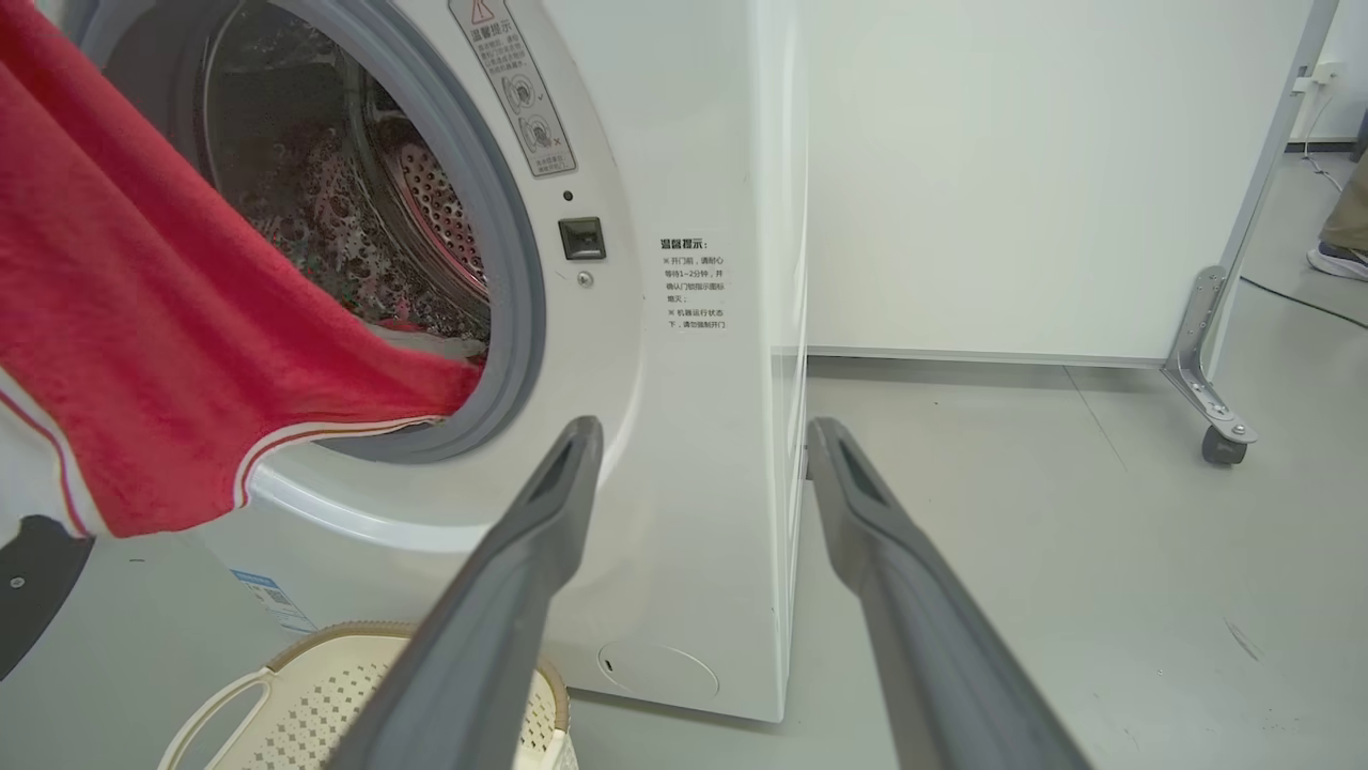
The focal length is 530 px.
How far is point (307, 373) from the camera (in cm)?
27.9
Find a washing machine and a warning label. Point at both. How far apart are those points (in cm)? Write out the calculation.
Washing machine: at (515, 164), depth ≈ 23.9 cm
Warning label: at (690, 258), depth ≈ 22.7 cm
Difference across the image ≈ 9.2 cm
Depth difference = 23.9 - 22.7 = 1.2 cm
Straight-line distance = √(difference across the image² + depth difference²) = √(9.2² + 1.2²) = 9.3 cm
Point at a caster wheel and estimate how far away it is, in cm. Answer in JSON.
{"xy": [1223, 452], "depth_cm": 64.6}
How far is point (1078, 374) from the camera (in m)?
0.855
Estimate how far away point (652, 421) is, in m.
0.280
